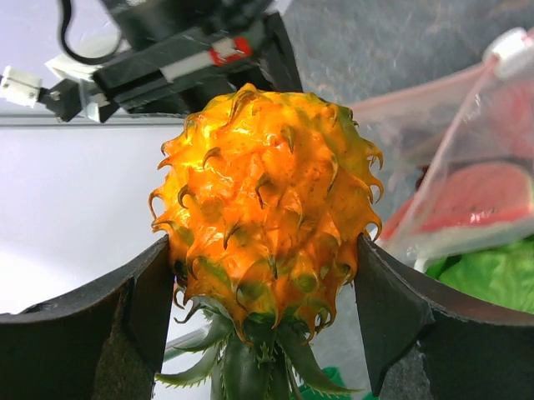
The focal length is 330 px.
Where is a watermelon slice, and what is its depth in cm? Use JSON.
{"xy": [482, 208], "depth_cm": 25.9}
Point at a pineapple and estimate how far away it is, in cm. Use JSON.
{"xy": [265, 193], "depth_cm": 11.2}
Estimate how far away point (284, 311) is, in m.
0.11
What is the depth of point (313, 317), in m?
0.12
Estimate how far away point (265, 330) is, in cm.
11.6
